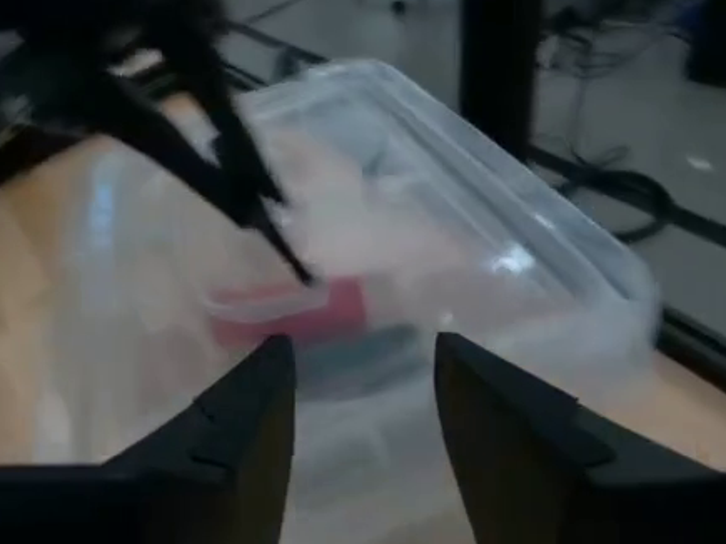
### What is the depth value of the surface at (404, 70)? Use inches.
91.0 inches.

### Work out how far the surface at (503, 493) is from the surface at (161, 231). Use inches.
18.7 inches.

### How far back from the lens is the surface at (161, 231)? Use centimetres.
49.8 centimetres.

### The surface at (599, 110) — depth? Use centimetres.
192.7 centimetres.

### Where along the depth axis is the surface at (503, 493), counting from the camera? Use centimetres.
7.8 centimetres.

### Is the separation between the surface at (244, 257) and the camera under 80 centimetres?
Yes.

